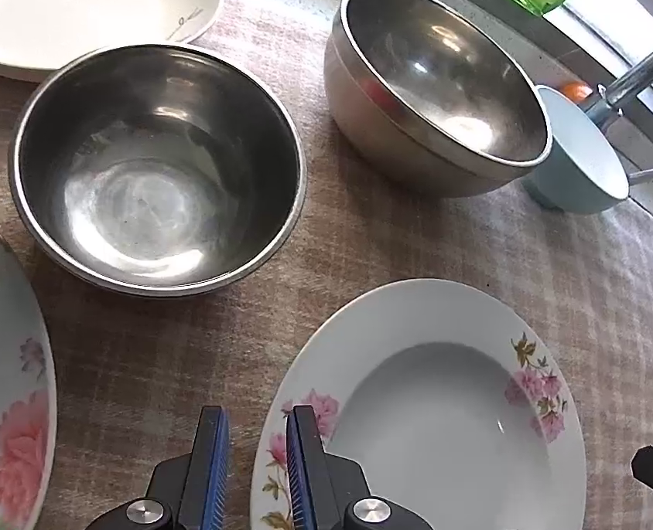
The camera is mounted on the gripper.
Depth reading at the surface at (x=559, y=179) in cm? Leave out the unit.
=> 31.3
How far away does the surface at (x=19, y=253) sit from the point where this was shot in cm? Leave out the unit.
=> 17.5
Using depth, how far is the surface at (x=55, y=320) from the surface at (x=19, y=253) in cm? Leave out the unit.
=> 3.6
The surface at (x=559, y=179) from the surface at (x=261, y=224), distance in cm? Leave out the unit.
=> 23.7
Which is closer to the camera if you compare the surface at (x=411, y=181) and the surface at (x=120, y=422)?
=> surface at (x=120, y=422)
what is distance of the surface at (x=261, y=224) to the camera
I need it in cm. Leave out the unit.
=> 18.9
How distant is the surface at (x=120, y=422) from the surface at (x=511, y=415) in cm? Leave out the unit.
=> 20.1
